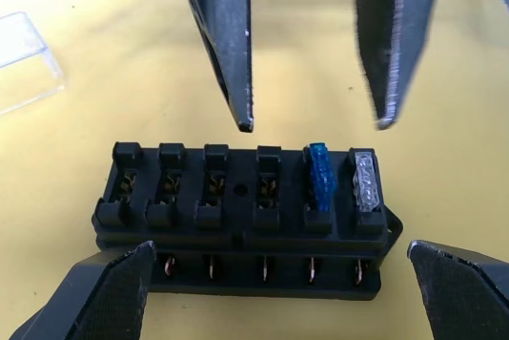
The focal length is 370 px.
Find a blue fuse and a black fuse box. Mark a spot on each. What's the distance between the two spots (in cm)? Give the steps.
Blue fuse: at (321, 172), depth ~ 11.3 cm
Black fuse box: at (233, 220), depth ~ 11.4 cm
Gap across the image ~ 3.1 cm
Depth gap = 11.4 - 11.3 = 0.1 cm
Total distance = sqrt(gap across the image**2 + depth gap**2) = sqrt(3.1**2 + 0.1**2) = 3.1 cm
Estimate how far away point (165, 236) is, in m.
0.114
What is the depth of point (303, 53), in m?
0.187
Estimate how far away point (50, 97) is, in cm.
17.8
